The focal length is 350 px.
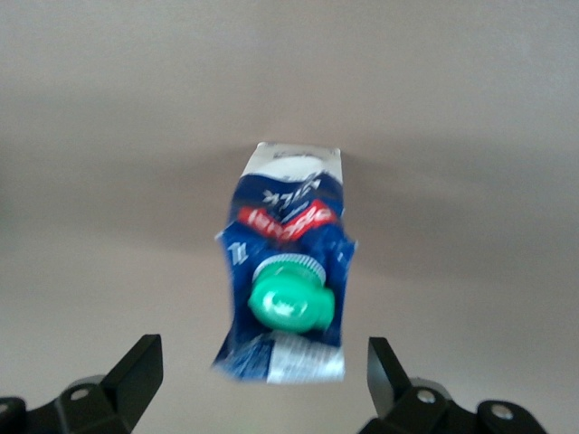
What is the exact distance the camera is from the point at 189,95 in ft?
0.97

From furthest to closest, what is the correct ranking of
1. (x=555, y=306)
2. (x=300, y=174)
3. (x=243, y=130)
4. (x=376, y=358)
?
(x=555, y=306), (x=243, y=130), (x=300, y=174), (x=376, y=358)

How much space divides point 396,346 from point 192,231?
0.26 m

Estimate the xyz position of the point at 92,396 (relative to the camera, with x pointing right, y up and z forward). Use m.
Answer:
(-0.061, -0.054, 0.106)

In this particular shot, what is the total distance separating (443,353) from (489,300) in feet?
0.27

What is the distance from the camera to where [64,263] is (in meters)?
0.37

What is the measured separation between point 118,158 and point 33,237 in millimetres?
139

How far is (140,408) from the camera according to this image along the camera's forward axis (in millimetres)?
129

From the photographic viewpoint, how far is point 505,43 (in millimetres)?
266

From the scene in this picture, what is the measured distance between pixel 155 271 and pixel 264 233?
249 millimetres

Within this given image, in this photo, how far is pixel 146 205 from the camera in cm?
34.0

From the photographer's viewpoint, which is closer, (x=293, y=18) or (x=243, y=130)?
(x=293, y=18)

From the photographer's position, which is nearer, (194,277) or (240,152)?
(240,152)

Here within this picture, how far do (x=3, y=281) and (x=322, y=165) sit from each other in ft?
1.27

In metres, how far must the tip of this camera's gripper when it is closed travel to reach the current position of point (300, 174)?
0.11

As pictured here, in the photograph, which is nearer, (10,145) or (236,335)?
(236,335)

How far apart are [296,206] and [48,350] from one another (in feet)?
1.38

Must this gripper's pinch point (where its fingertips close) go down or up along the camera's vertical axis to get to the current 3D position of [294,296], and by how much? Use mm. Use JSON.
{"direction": "up", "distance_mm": 27}

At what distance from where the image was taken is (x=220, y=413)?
17.84 inches

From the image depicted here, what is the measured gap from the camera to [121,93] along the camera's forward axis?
0.982ft

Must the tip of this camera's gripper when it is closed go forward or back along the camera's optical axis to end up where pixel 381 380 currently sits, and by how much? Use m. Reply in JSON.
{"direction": "back", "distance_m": 0.038}

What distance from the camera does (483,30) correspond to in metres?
0.26

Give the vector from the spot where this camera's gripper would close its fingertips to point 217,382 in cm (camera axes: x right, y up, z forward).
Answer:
(-8.1, -14.4, 26.6)

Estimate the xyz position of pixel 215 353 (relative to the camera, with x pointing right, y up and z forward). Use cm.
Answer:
(-8.9, -15.9, 41.0)

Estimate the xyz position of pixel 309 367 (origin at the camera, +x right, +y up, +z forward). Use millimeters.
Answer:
(8, -69, 162)

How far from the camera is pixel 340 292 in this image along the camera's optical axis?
0.512ft

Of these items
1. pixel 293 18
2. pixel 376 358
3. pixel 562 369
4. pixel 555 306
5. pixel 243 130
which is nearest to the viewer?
pixel 376 358
